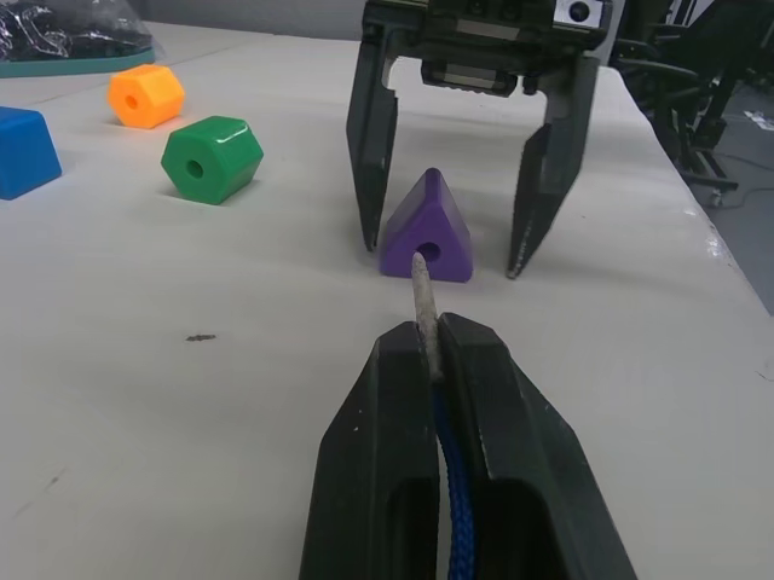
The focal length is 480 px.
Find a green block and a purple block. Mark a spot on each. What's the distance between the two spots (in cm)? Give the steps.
Green block: pixel (213, 156), depth ≈ 18.6 cm
Purple block: pixel (426, 224), depth ≈ 15.2 cm
Gap in the image plane ≈ 8.7 cm
Depth gap = 18.6 − 15.2 = 3.4 cm
Total distance = √(gap in the image plane² + depth gap²) = √(8.7² + 3.4²) = 9.3 cm
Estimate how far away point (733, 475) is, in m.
0.11
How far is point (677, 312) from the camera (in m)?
0.16
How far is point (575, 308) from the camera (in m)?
0.15
